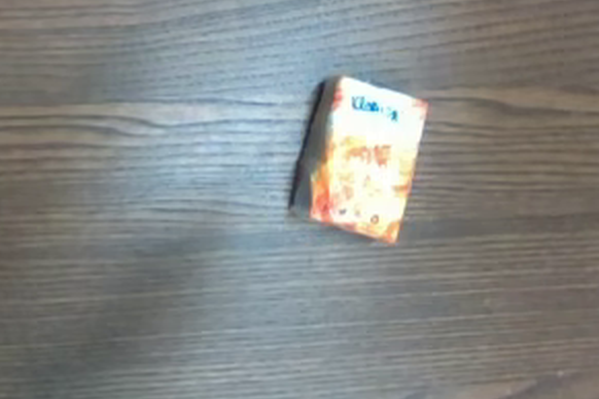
Would you say the orange box is wider than 9.2 cm? (Y/N)
Answer:
N.
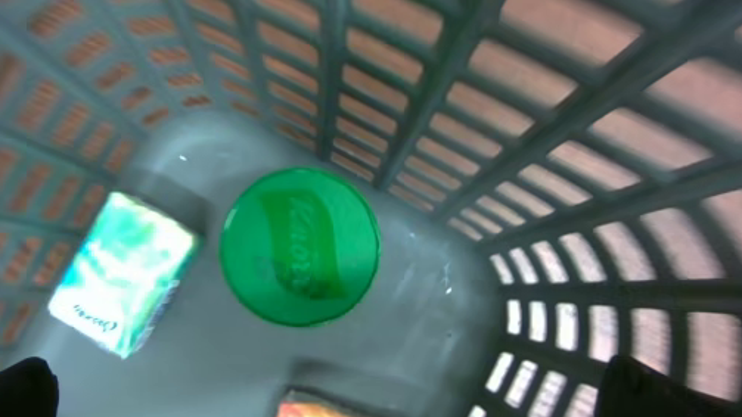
Would you say the round green lid is wider than 3 cm? (Y/N)
Answer:
Y.
